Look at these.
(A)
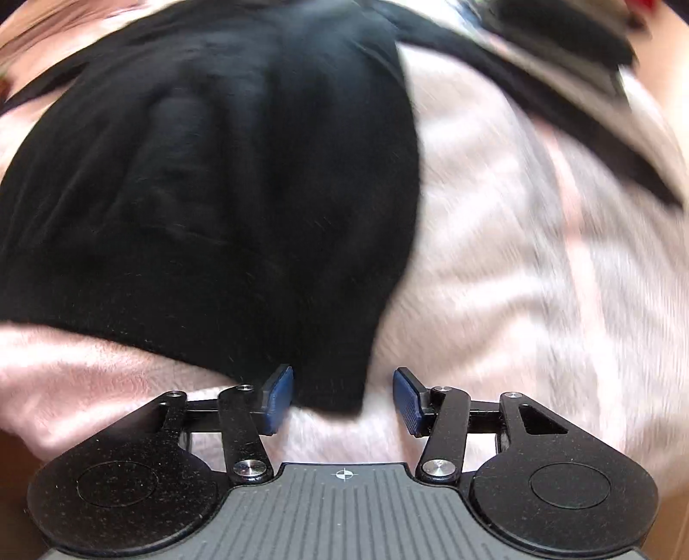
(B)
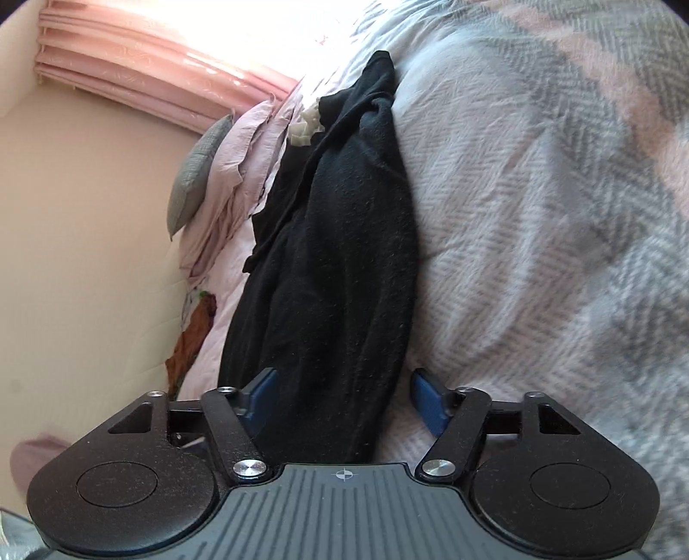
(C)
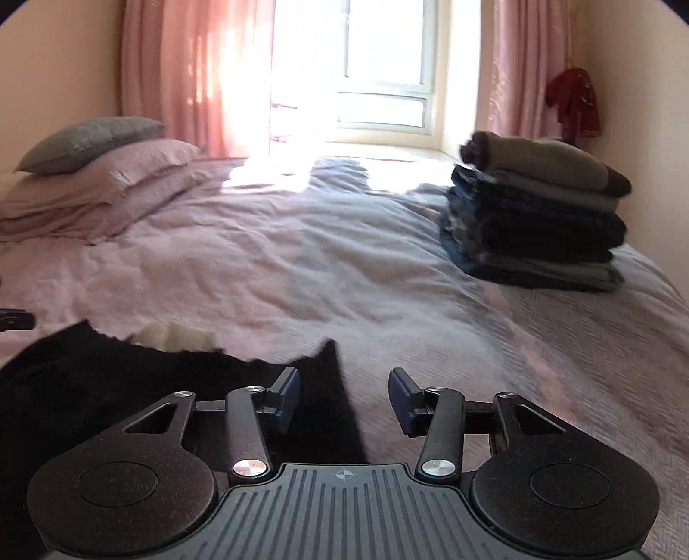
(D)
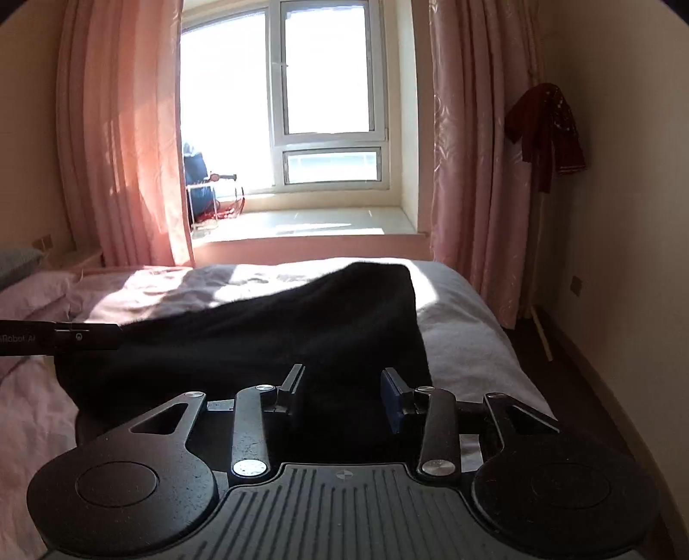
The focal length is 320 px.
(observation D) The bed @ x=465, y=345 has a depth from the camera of 49.9 cm.
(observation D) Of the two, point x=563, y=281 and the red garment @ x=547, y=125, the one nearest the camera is the red garment @ x=547, y=125.
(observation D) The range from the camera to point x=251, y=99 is 173.9 cm.
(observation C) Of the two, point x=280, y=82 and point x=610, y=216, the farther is point x=280, y=82.
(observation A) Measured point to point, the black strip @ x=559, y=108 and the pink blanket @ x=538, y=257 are 21.9 cm apart.
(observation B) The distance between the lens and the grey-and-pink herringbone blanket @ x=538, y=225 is 11.5 cm.
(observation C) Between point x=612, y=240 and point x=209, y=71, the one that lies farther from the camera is point x=209, y=71.
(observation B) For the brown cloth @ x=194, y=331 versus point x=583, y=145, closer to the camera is point x=583, y=145.
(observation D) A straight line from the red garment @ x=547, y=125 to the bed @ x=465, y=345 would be 113.8 cm long.
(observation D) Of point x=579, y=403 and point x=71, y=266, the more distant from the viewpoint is point x=71, y=266.
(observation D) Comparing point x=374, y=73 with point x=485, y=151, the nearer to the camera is point x=485, y=151.
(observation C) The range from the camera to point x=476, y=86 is 140.4 cm.
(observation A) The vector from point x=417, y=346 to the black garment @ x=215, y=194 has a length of 13.6 cm.
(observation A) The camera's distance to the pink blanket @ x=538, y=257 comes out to 17.6 cm.
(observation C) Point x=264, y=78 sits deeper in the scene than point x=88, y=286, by 93.7 cm.
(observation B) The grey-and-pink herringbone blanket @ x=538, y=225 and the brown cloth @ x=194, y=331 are 102.3 cm apart.
